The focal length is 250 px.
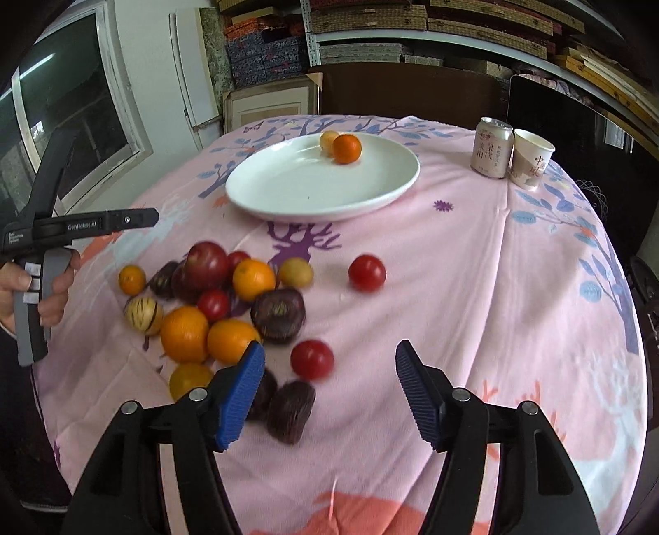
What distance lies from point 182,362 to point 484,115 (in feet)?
4.002

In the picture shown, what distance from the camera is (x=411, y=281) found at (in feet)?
0.693

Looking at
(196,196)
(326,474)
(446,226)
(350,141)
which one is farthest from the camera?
(196,196)

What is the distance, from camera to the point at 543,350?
0.478 ft

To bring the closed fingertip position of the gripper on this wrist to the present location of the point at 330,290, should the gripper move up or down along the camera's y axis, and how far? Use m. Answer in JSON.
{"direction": "up", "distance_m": 0.028}

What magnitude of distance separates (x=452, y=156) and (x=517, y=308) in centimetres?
31.2

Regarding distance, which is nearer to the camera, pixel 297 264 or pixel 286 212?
pixel 297 264

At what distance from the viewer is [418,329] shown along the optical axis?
181 mm

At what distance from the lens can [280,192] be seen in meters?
0.316

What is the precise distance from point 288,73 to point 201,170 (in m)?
1.102

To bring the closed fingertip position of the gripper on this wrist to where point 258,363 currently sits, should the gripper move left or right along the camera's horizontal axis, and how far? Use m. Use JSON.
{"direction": "left", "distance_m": 0.033}

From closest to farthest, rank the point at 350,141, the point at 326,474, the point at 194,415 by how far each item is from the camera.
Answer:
the point at 194,415 < the point at 326,474 < the point at 350,141

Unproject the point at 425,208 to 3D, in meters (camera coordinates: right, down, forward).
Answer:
(0.110, -0.085, 0.275)

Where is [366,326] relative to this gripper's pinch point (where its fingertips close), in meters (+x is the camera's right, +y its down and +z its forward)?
(0.025, -0.002, 0.060)

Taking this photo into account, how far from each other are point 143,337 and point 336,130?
0.515 metres

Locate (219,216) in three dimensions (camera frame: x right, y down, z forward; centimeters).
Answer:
(-14.9, -8.6, 30.9)

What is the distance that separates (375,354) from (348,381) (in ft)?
0.092

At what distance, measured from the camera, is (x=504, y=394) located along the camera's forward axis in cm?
13.5

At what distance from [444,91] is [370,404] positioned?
3.816 feet

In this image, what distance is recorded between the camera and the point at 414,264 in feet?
0.730

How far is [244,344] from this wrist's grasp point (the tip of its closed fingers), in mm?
67

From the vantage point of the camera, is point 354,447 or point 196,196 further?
point 196,196

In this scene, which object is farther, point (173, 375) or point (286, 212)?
point (286, 212)

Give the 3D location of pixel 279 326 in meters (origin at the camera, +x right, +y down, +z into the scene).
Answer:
(-0.037, 0.032, 0.177)

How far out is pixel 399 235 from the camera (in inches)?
9.79

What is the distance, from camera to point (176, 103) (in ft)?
3.115

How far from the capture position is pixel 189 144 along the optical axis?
115.5 centimetres
